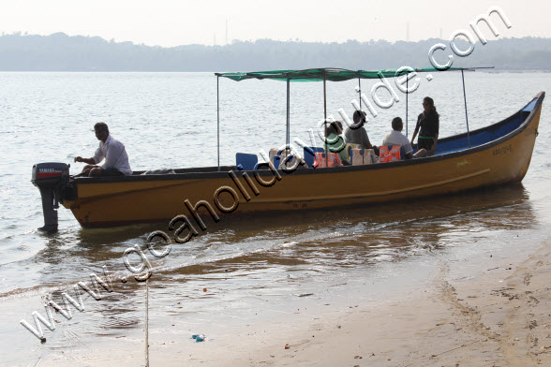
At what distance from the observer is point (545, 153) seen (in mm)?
22241

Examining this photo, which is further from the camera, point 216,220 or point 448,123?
point 448,123

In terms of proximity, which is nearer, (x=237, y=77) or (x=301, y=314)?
(x=301, y=314)

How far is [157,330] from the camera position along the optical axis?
615 centimetres

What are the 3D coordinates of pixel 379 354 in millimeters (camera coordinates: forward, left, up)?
(5037, -753, -1243)

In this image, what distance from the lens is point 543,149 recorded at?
23424 mm

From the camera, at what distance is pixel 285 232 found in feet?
34.7

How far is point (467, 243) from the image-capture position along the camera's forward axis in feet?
29.9

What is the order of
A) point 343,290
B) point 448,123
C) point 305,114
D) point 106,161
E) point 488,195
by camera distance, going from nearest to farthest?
point 343,290 → point 106,161 → point 488,195 → point 448,123 → point 305,114

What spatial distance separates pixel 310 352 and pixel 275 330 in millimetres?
751

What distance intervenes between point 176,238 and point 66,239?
5.91 feet

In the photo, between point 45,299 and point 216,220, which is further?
point 216,220

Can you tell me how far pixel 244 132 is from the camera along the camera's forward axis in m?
34.5

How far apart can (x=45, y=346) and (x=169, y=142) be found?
77.8 ft

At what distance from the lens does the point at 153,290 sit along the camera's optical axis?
7509mm

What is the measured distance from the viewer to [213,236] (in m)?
10.5

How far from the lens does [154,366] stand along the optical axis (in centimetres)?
524

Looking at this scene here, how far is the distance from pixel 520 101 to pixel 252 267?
189 feet

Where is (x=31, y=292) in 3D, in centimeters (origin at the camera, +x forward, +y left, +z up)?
(797, 280, -125)

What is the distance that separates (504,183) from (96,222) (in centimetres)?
839

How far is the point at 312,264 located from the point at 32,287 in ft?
11.0

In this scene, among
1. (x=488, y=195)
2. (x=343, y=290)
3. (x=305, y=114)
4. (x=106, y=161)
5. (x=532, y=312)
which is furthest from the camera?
(x=305, y=114)

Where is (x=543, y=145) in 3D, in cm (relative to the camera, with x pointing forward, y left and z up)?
(2468, -961, 136)
